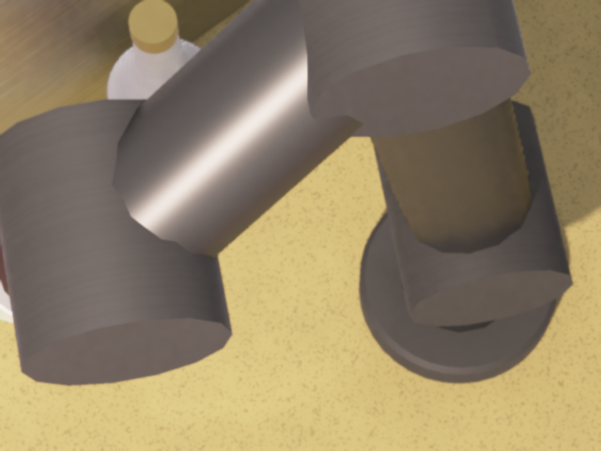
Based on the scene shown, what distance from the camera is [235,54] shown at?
3.706 feet

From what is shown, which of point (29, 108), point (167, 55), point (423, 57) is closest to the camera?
point (423, 57)

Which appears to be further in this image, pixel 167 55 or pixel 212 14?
pixel 212 14

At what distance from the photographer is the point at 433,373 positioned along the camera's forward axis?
1.638 m

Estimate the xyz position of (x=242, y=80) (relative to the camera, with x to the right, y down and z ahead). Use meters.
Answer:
(-0.028, -0.071, 1.124)

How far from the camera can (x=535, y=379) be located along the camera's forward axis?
1661 mm

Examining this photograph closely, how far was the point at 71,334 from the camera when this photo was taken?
1.132 meters

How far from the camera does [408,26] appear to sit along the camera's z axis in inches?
42.25

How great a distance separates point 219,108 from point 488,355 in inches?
21.71

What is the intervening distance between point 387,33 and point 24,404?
26.26 inches

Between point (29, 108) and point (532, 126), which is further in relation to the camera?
point (29, 108)

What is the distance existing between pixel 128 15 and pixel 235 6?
145 millimetres

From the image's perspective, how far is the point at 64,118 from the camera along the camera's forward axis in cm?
116.1

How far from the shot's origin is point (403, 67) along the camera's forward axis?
108.3 centimetres

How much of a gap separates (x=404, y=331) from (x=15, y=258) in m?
0.522

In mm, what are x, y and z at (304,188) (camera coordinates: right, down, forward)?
(3, -28, 1707)

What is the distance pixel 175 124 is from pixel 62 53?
0.472m

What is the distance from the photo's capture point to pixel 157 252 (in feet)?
3.758

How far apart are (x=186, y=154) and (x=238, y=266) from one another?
0.557m

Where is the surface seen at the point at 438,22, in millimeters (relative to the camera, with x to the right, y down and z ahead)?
(64, -95, 1074)

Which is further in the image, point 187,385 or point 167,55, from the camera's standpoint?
point 187,385

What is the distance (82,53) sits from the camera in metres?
1.617

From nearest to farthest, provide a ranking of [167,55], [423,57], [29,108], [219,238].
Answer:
[423,57]
[219,238]
[167,55]
[29,108]
